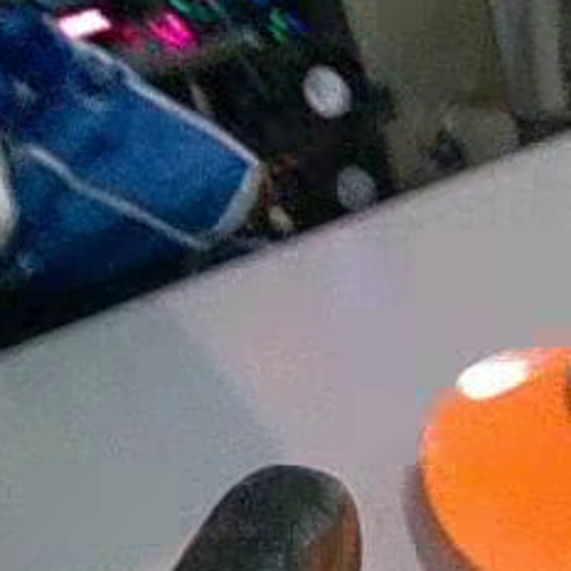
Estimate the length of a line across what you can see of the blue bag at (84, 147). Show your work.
Physical span ≈ 20.5 cm
Endpoints: (75, 45), (97, 283)
Apparent span = √((97 − 75)² + (283 − 45)²) = 239 px
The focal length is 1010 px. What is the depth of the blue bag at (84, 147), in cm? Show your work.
Distance from the camera = focal length × physical span ÷ apparent span = 1010 × 20.5 ÷ 239 = 86.6 cm
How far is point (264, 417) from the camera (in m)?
0.516
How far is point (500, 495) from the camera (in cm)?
37.7
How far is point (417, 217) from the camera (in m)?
0.771
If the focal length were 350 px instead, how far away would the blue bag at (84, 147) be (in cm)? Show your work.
Distance from the camera = focal length × physical span ÷ apparent span = 350 × 20.5 ÷ 239 = 30.0 cm
